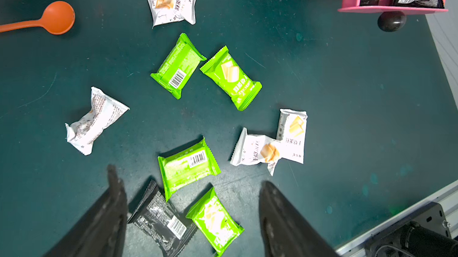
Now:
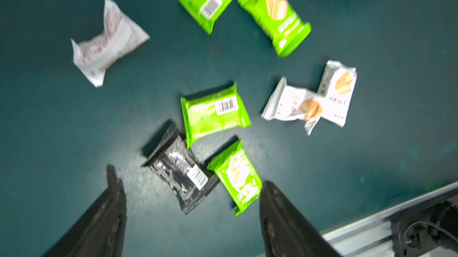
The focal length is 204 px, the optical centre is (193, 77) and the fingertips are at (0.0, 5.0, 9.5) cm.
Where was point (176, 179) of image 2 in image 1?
[158, 232]
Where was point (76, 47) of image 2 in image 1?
[69, 129]
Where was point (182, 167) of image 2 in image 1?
[162, 220]
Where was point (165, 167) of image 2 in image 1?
[147, 221]
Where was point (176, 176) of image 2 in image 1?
[157, 229]
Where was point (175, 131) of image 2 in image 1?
[155, 186]
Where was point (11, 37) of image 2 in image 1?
[15, 125]
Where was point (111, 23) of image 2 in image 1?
[97, 105]
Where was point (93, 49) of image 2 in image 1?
[83, 128]
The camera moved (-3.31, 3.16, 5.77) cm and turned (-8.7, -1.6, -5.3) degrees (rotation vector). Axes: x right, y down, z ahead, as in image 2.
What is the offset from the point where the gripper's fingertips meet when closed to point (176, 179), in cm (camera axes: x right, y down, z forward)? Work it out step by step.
Match in image 1: (158, 232)
Lens distortion: small
Corrected for the turn = (158, 232) rotated by (8.7, 1.6, 5.3) degrees = (155, 184)
Shift in x = 155 - 176 = -21 px
Pixels from centre = 155 - 193 = -38 px
Depth = (focal length * move right - pixels from centre * move ahead) / shift = (204 * (-3.31) - (-38) * 5.77) / (-21) = (-675.24 - (-219.26)) / (-21) = -455.98 / (-21) = 21.7 cm
Right of the camera: about -1.8 cm
Down from the camera: about 10.2 cm
Offset = (right, down, depth) - fingertips = (-1.8, 10.2, 21.7) - (0.0, 5.0, 9.5) = (-1.8, 5.2, 12.2) cm
Between the fingers? no
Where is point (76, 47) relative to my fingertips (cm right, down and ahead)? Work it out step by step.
Match in image 1: (69, 129)
Lens distortion: small, but non-square pixels can throw off triangulation
Depth by eye: about 18.5 cm
Right of the camera: about -10.6 cm
Down from the camera: about -2.5 cm
Offset = (right, down, depth) - fingertips = (-10.6, -2.5, 18.5) - (0.0, 5.0, 9.5) = (-10.6, -7.5, 9.0) cm
Between the fingers? no
